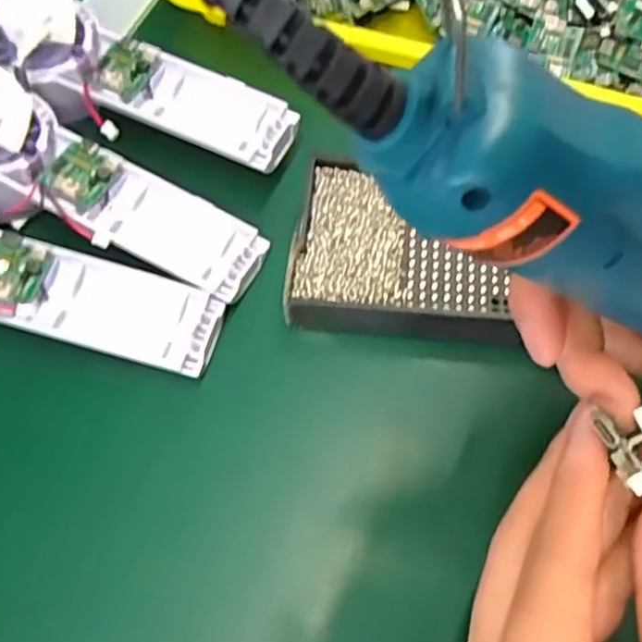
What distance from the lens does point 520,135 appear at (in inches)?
4.50

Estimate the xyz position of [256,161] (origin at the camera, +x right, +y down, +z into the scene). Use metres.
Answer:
(-0.031, -0.080, 0.344)

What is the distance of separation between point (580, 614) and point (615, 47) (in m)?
0.331

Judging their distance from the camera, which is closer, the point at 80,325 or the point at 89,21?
the point at 80,325

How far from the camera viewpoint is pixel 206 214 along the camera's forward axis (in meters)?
0.340

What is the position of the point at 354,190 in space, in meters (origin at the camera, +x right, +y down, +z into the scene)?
(0.018, -0.066, 0.341)

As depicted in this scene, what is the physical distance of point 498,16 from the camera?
0.387m

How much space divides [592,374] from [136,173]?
24.7 centimetres

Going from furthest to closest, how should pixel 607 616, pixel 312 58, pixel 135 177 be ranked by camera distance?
1. pixel 135 177
2. pixel 607 616
3. pixel 312 58

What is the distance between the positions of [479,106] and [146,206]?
0.835ft

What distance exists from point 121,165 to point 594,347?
250 mm

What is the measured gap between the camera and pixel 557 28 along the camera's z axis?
0.372 metres

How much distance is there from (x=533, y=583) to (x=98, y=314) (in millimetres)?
227

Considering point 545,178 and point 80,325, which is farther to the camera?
point 80,325

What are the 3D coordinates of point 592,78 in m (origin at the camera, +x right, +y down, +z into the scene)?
(0.158, -0.140, 0.378)

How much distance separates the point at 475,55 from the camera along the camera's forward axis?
11.4 cm

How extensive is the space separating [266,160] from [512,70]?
0.794ft

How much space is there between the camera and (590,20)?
37.1 centimetres

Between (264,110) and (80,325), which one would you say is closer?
(80,325)

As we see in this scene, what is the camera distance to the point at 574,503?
0.173m

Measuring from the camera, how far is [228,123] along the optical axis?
36.0cm

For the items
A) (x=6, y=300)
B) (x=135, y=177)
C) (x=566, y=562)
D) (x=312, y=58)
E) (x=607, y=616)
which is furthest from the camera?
(x=135, y=177)

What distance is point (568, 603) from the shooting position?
0.160 metres
